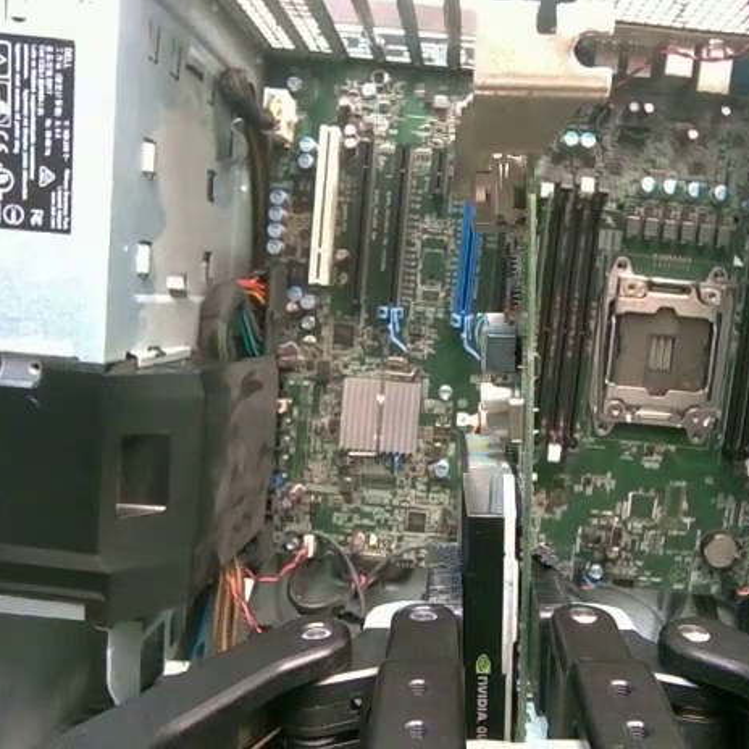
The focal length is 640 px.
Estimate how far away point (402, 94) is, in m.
0.352
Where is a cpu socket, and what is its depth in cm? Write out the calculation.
Pixel: (662, 330)
Edges: (653, 425), (668, 278)
Size in pixels = √((668 - 653)² + (425 - 278)²) = 148 px
True size ≈ 8.5 cm
Depth = focal length · true size / size in pixels = 640 · 8.5 / 148 = 36.8 cm
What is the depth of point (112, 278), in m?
0.223
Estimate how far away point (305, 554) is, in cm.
37.4
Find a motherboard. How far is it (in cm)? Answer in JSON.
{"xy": [673, 241], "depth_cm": 35.9}
